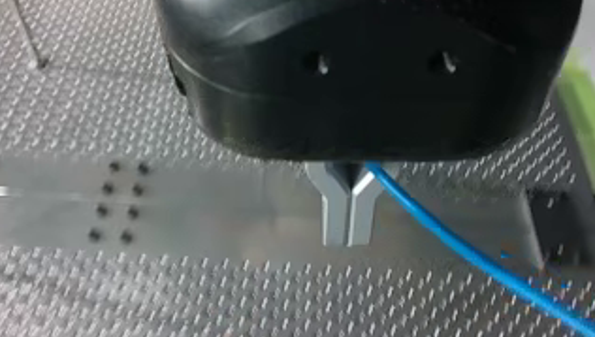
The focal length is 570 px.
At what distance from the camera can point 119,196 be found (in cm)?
59.5

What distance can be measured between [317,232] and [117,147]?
24.2 centimetres

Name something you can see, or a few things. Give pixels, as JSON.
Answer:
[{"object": "cable", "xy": [499, 277]}]

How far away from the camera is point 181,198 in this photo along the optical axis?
1.964 feet

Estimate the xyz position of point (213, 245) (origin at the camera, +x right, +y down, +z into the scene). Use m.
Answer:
(-0.083, 0.077, 0.564)

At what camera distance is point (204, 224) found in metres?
0.580

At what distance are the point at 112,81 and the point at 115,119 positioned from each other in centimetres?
6.4

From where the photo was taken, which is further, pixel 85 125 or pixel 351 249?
pixel 85 125

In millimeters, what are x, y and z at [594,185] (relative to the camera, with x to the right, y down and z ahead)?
(335, 19, 647)

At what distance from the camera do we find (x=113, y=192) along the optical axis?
0.597 m

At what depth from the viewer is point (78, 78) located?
0.703m

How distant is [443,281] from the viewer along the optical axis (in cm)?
55.6

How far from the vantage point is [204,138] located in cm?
65.4

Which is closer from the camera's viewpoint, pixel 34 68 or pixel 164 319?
pixel 164 319

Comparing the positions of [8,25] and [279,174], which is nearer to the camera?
[279,174]

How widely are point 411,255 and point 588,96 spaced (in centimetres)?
35.9

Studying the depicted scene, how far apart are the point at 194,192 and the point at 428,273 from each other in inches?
10.00

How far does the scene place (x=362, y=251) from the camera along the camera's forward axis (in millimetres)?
572
